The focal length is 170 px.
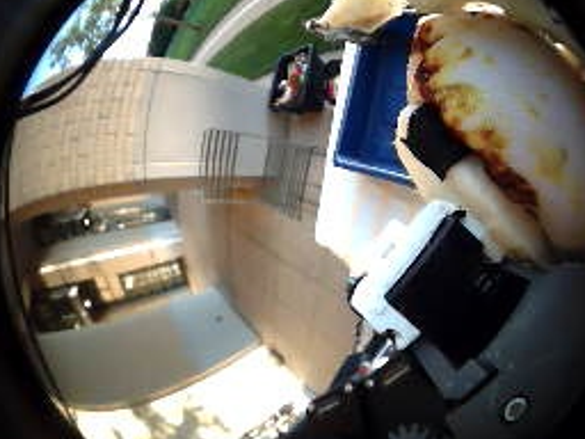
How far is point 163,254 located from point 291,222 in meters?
5.21

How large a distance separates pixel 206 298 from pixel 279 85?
434.1cm

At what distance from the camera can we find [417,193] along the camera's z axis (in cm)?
30.5

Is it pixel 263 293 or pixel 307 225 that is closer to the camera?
pixel 307 225

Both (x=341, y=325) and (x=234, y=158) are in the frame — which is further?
(x=341, y=325)

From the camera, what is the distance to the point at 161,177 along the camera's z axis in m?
0.98

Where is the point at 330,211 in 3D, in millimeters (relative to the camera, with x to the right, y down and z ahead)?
(103, -22, 466)

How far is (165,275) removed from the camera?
4.78 m

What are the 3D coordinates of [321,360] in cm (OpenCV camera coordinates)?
(30.1, 173.4, 174.3)

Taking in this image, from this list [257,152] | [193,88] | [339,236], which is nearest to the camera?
[339,236]

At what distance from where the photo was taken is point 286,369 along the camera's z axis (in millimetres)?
2352

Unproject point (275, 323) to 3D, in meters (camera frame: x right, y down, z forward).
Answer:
(-0.276, 1.489, 2.273)

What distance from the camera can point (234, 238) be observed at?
8.820 ft

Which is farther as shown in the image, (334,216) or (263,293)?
(263,293)

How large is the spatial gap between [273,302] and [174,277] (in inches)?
181.65

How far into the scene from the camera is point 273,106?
1.30 meters

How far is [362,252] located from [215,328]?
3741 mm

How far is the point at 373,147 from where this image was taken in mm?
351

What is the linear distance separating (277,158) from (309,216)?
59.2 centimetres

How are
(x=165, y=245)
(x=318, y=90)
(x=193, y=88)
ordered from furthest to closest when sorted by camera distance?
(x=165, y=245) > (x=318, y=90) > (x=193, y=88)

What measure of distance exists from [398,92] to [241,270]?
2.86 meters

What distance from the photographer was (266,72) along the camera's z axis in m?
1.75

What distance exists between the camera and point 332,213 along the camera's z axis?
46.2 cm
